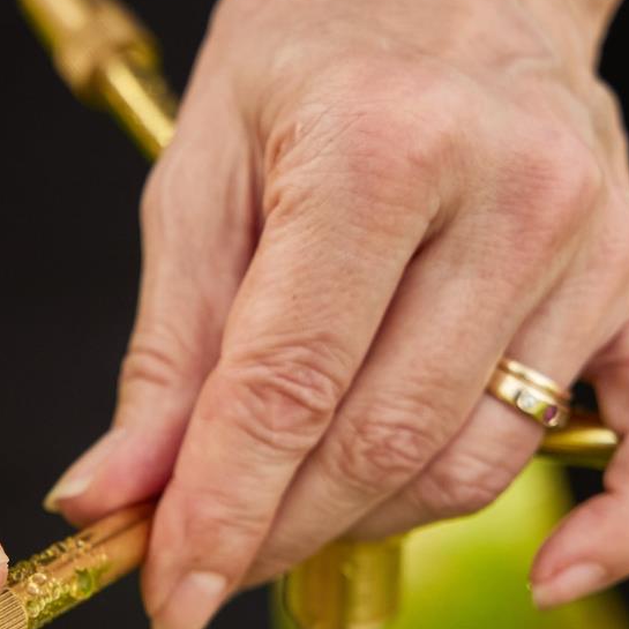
farther from camera: the brass fitting on pole seen at column 346, row 590 or the brass connector seen at column 6, row 615? Answer: the brass fitting on pole
I want to know how far point column 483, row 368 is from the camera. A rough figure will do. Answer: 616 mm
Along the viewing direction, how far away is point column 515, row 87? A rough figure will do. Answer: 624 mm
Range to point column 210, row 575? A rough figure will do. Answer: 628 mm
From this vantage point, how far off is point column 247, row 72? A rough figure will do. Answer: 632 mm
